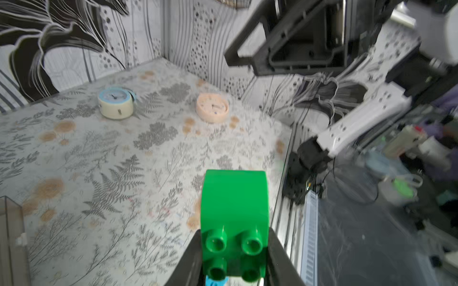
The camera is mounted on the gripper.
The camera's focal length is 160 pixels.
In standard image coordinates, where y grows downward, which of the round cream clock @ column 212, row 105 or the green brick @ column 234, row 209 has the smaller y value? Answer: The round cream clock
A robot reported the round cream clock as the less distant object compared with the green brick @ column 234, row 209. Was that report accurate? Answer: No
